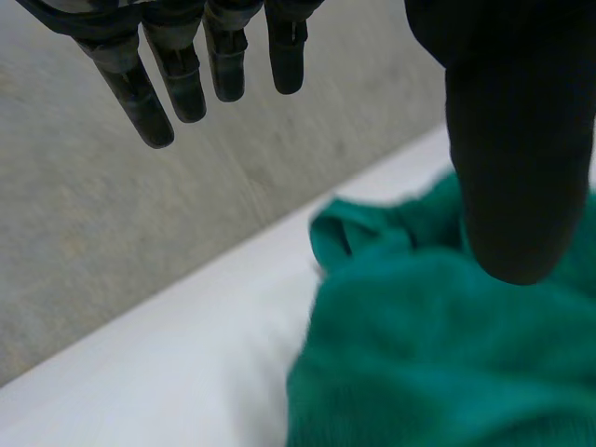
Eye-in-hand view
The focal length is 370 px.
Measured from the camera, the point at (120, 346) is 550 millimeters away.
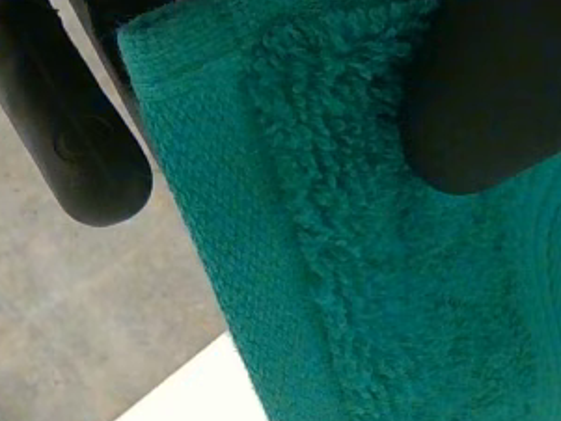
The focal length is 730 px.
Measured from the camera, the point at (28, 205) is 659 millimeters away.
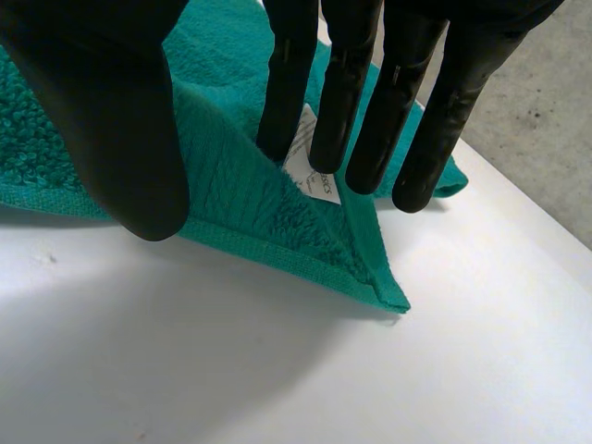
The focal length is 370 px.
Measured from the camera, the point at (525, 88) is 455 millimeters away.
